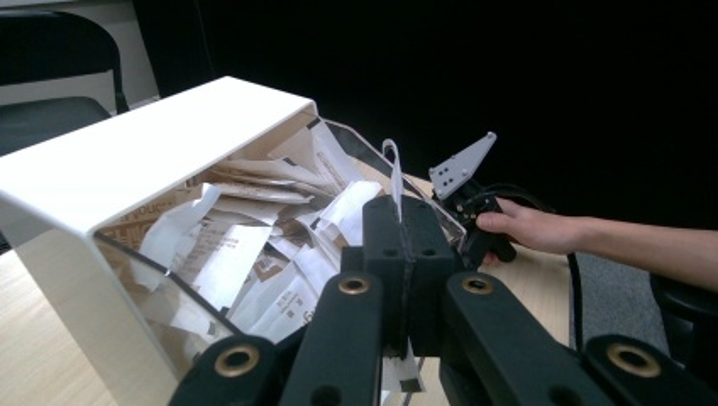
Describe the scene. A black gripper holds a thin white packet beside a white and clear container filled with paper packets on a light wooden table. On the right, a person's hand grips a black device with a grey metal plate. There is a dark chair in the upper left, and the background is mostly black.
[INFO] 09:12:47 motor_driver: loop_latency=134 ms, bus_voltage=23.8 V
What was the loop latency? The loop latency was 134 ms.
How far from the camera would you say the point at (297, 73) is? 45.1 in.
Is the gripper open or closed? Closed
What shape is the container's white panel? It is a flat rectangle.
